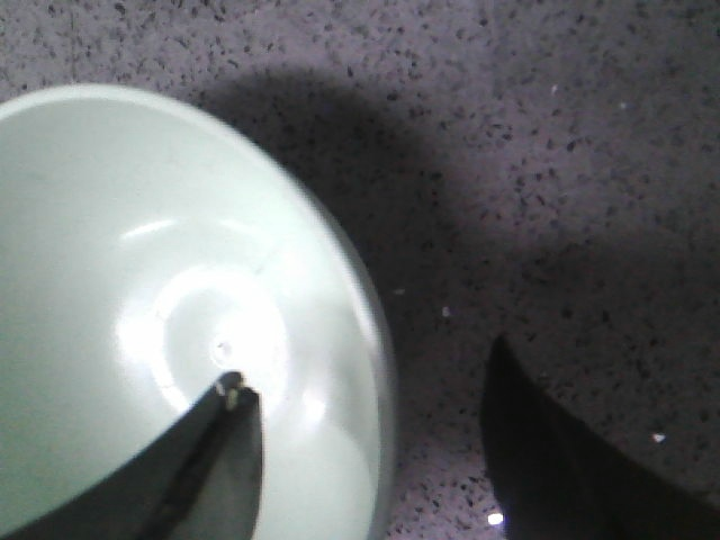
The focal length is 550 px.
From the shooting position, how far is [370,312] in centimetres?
9.9

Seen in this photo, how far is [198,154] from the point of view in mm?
134

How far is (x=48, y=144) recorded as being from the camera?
5.10 inches

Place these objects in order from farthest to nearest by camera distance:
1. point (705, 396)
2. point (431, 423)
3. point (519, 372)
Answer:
point (431, 423) > point (705, 396) > point (519, 372)

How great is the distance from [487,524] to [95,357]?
0.128 m

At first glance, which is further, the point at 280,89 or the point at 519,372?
the point at 280,89

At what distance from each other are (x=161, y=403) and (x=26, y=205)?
71 mm

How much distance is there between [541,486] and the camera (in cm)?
8.1

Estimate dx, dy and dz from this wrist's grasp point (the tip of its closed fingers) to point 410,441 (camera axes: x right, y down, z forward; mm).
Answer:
(12, 20, 41)

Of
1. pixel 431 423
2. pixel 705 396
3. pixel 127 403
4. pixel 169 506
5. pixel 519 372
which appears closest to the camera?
pixel 169 506

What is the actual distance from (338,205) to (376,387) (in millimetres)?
72

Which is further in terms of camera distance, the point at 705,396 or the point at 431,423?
the point at 431,423

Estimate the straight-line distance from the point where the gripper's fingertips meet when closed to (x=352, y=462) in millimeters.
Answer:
45

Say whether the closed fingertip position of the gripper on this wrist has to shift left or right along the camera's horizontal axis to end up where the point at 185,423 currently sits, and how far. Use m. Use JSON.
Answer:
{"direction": "left", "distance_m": 0.031}

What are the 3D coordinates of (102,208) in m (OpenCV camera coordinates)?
(-0.070, -0.013, 0.155)

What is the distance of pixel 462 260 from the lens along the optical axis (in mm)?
150

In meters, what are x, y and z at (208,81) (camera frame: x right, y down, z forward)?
(-0.045, -0.053, 0.169)

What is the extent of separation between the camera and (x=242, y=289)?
0.543ft

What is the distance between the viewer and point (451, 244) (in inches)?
5.92

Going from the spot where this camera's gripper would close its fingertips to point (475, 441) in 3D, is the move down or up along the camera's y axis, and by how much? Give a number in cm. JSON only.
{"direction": "down", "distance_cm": 1.8}

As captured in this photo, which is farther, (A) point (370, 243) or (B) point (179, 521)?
(A) point (370, 243)

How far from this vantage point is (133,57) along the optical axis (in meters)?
0.176

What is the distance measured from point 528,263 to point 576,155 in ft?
0.097

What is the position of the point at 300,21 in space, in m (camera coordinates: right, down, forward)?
(-0.016, -0.067, 0.159)

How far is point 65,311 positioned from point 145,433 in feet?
0.149

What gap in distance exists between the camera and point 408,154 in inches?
6.00

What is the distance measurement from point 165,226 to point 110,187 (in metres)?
0.019
